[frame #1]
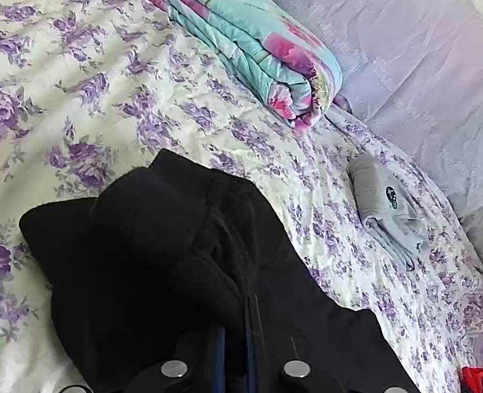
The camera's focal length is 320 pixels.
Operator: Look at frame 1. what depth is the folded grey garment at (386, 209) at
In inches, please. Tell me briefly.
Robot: Looks like 23.8 inches.
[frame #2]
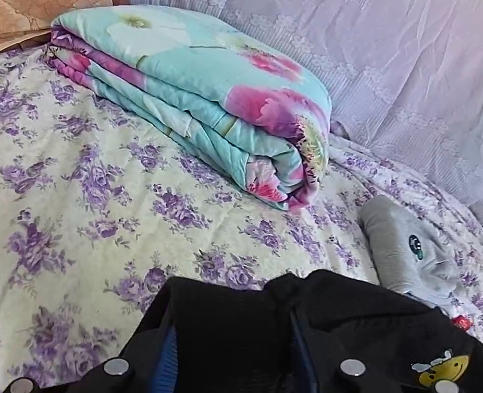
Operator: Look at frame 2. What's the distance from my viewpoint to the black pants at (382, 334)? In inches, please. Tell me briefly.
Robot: The depth is 4.8 inches.
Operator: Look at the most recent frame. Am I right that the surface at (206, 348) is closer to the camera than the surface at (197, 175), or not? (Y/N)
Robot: Y
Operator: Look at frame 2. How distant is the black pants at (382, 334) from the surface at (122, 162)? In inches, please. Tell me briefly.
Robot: My estimate is 11.1 inches.
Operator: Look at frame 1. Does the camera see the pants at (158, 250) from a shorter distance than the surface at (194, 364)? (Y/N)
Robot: N
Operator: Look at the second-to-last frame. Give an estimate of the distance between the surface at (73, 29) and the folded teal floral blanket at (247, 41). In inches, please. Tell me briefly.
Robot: That's roughly 12.4 inches.
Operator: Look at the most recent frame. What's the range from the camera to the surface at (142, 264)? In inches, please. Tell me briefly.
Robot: The depth is 9.5 inches.
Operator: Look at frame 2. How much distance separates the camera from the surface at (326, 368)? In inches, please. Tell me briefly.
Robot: 3.0 inches, roughly.
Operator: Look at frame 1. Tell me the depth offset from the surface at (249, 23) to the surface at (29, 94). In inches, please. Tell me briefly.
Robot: -12.4 inches.
